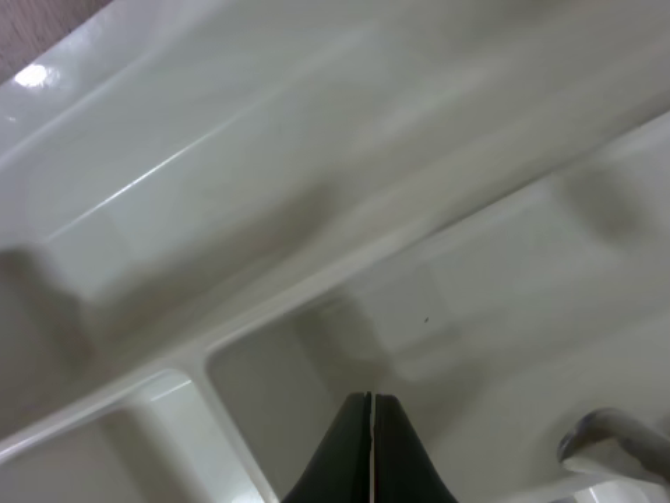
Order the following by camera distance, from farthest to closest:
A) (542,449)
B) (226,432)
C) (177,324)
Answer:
1. (177,324)
2. (542,449)
3. (226,432)

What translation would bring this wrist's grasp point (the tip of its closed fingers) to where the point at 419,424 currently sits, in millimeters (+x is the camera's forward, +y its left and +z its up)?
(81, -26, -33)

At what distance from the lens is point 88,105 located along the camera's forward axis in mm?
141

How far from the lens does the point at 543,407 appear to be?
164 millimetres

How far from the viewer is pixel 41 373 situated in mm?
195

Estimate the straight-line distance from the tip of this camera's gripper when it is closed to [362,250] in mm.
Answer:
49

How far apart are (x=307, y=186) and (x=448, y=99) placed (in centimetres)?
6.1

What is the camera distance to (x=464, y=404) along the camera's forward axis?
17.2cm

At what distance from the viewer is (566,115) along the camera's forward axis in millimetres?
151

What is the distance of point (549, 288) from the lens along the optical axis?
0.162m

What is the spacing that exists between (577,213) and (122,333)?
0.189 metres

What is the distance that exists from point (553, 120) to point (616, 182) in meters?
0.031

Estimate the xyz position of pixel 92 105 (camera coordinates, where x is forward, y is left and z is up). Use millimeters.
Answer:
(141, 73, 44)

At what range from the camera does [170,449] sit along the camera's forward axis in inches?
8.02

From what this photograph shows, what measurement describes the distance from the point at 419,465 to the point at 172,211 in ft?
0.503

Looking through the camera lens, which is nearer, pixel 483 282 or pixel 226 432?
pixel 226 432

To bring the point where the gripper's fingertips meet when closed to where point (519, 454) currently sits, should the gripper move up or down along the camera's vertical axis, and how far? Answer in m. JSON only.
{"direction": "down", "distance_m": 0.043}

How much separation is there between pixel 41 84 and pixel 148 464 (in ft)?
0.520

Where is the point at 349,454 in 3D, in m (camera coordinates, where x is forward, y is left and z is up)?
(0.067, -0.002, -0.030)

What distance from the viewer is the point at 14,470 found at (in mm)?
176

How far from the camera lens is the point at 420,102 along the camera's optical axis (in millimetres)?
165

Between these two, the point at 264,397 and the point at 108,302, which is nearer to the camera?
the point at 264,397

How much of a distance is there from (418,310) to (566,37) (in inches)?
4.35

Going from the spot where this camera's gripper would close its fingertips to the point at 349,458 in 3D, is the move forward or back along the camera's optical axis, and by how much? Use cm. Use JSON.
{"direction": "back", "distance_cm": 2.9}

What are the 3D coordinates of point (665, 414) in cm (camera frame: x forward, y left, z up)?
(15.3, -11.9, -5.9)

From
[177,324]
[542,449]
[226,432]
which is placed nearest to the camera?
[226,432]

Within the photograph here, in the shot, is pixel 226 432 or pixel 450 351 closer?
pixel 226 432
